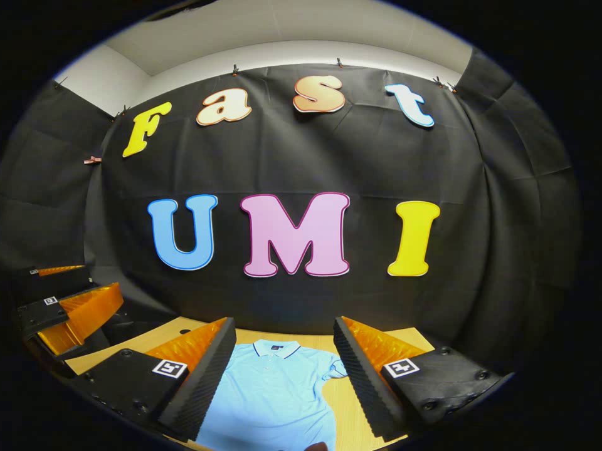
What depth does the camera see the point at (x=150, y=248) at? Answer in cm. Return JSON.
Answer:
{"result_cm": 61.2}
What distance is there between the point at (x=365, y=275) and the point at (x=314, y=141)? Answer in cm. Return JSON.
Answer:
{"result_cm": 54.4}
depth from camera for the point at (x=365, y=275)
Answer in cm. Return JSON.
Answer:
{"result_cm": 65.2}
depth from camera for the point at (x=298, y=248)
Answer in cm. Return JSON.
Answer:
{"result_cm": 63.8}
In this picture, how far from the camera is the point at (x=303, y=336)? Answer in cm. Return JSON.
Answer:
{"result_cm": 69.2}
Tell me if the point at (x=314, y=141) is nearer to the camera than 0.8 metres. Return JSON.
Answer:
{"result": true}
